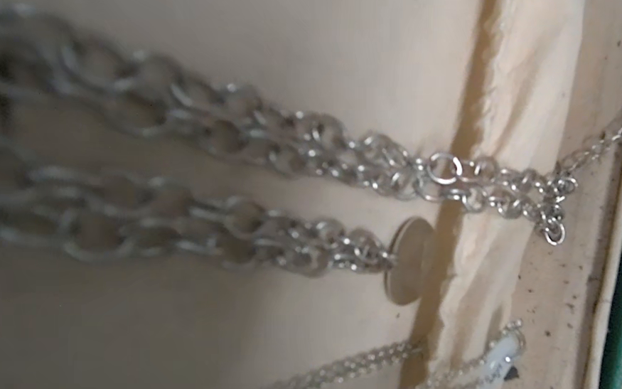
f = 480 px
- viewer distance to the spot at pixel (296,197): 7.5 centimetres
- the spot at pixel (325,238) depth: 8.0 centimetres
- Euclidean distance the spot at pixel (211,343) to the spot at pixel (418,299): 4.5 centimetres
